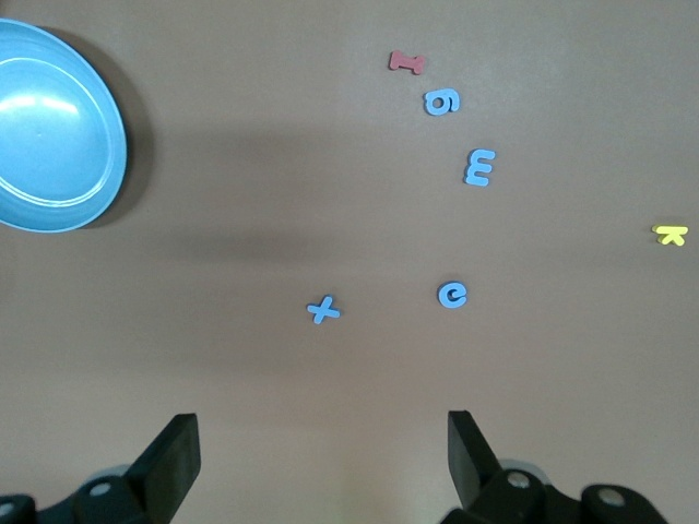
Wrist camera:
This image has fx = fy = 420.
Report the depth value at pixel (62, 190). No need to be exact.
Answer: 45 cm
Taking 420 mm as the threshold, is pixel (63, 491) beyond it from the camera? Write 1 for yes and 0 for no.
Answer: 1
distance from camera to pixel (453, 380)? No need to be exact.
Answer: 53 cm
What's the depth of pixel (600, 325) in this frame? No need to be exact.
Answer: 50 cm
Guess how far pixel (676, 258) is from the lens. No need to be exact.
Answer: 47 cm
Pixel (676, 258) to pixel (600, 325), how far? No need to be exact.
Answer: 11 cm
